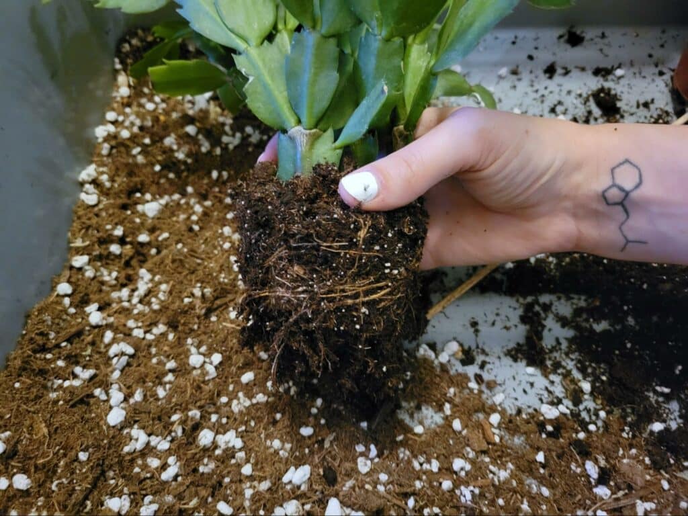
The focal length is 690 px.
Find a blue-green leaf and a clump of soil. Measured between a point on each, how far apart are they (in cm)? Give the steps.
Blue-green leaf: pixel (312, 75), depth: about 27.2 cm
Clump of soil: pixel (331, 283), depth: about 26.8 cm
Offset in the image plane: about 8.3 cm
Depth offset = 27.2 - 26.8 = 0.4 cm
Straight-line distance = sqrt(offset in the image plane^2 + depth offset^2) = sqrt(8.3^2 + 0.4^2) = 8.3 cm
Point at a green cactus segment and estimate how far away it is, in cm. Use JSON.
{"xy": [268, 82], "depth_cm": 28.7}
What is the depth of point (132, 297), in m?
0.352
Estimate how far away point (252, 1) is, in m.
0.284
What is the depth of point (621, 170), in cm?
33.1
